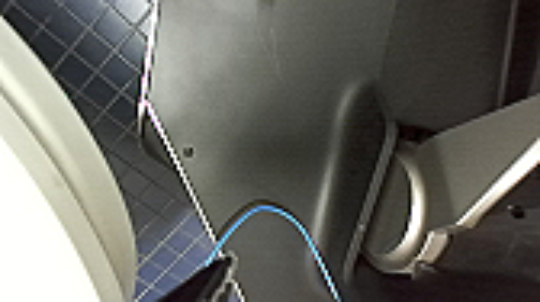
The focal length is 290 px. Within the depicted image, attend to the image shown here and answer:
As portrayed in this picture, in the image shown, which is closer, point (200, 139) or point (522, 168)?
point (522, 168)

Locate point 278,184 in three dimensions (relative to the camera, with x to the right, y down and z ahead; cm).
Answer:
(1.2, 2.7, 30.2)

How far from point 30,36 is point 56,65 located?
2.27 inches

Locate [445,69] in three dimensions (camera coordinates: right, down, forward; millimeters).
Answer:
(214, -107, 342)

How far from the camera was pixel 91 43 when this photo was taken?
51.3 cm

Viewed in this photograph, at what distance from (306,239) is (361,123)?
137mm

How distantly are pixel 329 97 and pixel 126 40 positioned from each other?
42.1cm

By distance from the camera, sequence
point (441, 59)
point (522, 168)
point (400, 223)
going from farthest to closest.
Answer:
point (441, 59) → point (400, 223) → point (522, 168)

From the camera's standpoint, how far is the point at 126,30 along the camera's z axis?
1.703 feet

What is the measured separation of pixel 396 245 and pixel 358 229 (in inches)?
1.59

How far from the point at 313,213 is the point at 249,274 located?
98 millimetres

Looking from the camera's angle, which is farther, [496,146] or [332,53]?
[332,53]

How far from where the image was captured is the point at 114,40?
518 millimetres

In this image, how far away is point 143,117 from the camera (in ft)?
0.871

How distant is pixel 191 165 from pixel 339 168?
5.94 inches

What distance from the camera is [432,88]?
0.345m

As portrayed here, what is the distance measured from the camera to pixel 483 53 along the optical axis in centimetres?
34.8

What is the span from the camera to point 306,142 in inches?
11.74

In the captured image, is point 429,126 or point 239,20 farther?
point 429,126

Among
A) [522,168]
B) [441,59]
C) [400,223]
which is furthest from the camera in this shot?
[441,59]

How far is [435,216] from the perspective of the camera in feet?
0.740

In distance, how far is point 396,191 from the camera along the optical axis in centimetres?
26.3

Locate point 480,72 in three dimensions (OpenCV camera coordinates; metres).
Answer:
(0.264, -0.107, 0.353)
